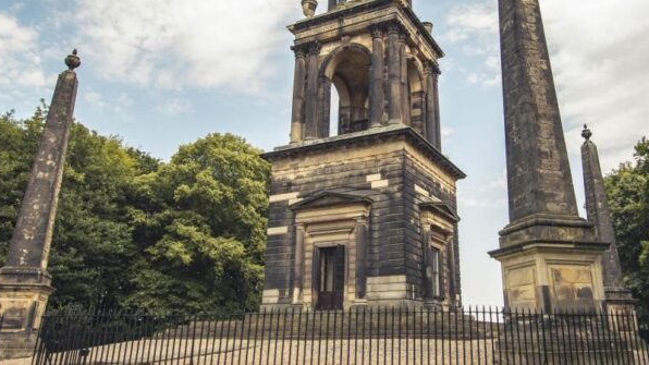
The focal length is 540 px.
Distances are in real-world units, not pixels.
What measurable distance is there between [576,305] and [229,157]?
1079 inches

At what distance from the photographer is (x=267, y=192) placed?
34.7 metres

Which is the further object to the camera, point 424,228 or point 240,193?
point 240,193

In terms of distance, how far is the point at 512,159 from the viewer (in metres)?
9.28

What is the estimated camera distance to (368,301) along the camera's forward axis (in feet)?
60.7

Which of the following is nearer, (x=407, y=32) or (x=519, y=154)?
(x=519, y=154)

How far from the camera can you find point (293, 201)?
843 inches

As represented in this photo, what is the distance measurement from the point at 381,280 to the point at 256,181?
17158 millimetres

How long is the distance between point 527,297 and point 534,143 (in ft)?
8.55

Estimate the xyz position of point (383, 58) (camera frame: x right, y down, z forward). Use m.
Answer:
(2.52, -5.22, 22.12)

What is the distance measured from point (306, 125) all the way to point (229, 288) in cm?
1333

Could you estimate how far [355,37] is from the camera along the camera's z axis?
23.1 metres

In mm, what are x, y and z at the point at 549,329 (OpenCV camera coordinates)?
(3222, 2085, 7638)

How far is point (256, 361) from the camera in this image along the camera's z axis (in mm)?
12596

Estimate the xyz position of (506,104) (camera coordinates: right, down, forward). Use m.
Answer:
(3.39, -1.46, 9.67)

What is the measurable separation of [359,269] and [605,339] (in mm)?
11566

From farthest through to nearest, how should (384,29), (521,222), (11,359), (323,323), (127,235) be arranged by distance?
1. (127,235)
2. (384,29)
3. (323,323)
4. (11,359)
5. (521,222)

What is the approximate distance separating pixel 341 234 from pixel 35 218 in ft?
31.3

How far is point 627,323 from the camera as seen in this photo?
27.0ft

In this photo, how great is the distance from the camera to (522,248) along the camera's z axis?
27.4 feet

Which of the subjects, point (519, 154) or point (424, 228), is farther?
point (424, 228)

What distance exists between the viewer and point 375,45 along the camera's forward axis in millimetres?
22111

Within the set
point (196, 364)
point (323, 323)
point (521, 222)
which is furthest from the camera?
point (323, 323)
